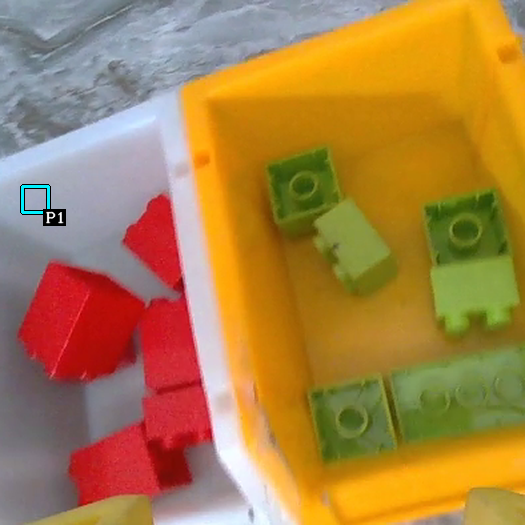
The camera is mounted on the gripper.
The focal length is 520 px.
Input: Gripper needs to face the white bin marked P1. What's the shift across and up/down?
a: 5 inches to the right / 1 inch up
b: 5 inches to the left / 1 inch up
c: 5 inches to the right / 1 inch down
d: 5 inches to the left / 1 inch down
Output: b
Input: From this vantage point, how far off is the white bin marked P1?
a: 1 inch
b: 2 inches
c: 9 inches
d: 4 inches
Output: c
